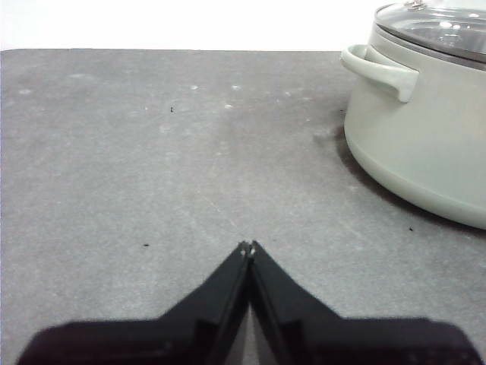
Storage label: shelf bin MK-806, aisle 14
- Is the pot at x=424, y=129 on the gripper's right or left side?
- Right.
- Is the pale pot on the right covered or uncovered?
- Covered with a lid
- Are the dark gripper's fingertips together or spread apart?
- Together, so it's closed
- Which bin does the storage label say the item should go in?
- Bin MK-806
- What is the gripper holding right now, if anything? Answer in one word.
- Nothing
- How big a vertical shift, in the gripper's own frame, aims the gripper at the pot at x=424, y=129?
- 18 mm up.
